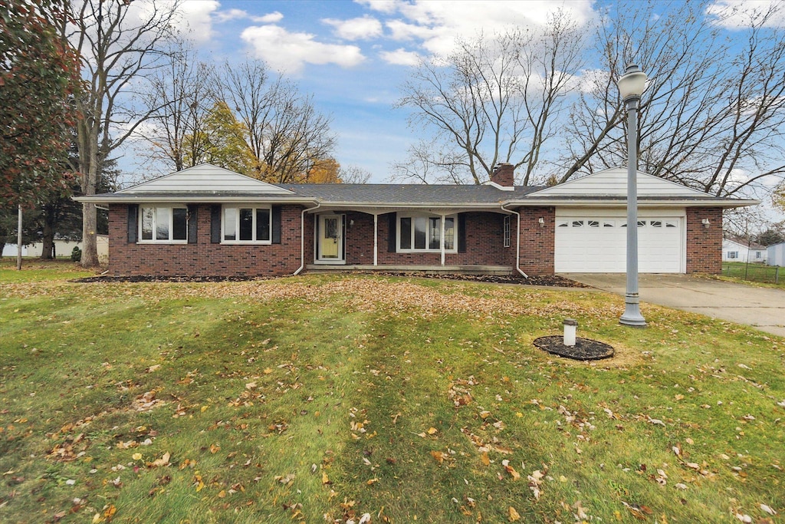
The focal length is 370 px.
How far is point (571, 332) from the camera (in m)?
4.895
